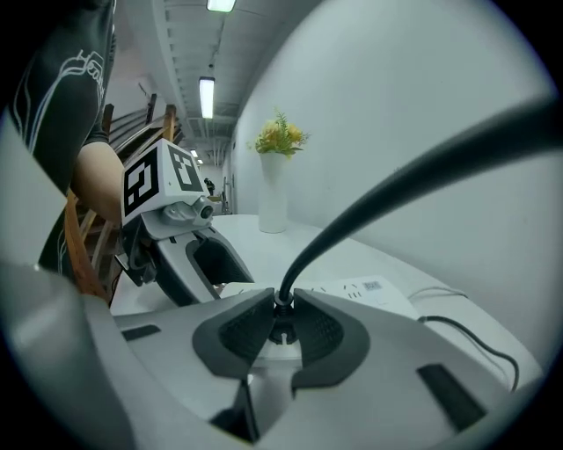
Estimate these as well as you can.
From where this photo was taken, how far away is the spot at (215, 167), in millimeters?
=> 3840
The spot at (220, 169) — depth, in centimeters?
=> 387.1
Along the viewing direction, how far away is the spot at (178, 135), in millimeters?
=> 2654
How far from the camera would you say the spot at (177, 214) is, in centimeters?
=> 11.1
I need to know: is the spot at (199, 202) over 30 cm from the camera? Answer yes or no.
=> no
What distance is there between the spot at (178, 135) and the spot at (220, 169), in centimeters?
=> 161.0
